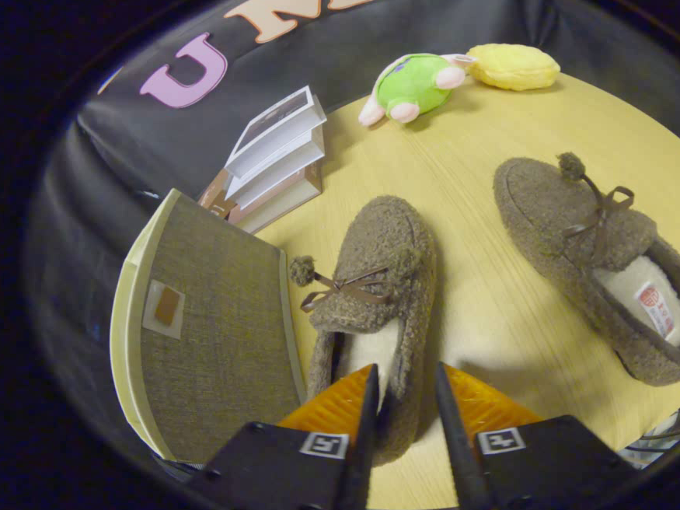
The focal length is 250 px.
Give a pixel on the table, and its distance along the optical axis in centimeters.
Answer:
(495, 315), 16.2 centimeters

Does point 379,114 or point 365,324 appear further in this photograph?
point 379,114

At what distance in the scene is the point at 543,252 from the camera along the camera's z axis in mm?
121

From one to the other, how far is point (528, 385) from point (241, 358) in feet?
0.76

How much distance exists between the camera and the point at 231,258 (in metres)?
0.25

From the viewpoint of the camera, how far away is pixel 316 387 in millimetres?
160

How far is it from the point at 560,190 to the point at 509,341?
0.13 metres

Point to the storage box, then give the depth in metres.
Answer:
[215,330], 0.191 metres

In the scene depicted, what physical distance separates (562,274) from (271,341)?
0.845ft

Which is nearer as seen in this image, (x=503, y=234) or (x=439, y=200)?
(x=503, y=234)

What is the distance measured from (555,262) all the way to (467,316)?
0.281ft

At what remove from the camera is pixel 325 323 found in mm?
150

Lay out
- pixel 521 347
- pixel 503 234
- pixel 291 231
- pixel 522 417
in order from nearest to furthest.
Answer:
1. pixel 522 417
2. pixel 521 347
3. pixel 503 234
4. pixel 291 231

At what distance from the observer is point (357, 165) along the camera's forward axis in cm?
35.9

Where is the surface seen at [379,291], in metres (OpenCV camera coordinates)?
(0.023, 0.024, 0.146)

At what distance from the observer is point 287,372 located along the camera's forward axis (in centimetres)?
22.9

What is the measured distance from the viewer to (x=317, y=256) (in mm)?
298

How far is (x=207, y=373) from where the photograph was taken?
15.8 centimetres

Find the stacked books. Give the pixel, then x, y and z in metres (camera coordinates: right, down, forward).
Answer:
(277,159), at (-0.097, -0.155, 0.339)

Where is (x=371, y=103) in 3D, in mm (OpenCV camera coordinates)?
(33, -312, 380)
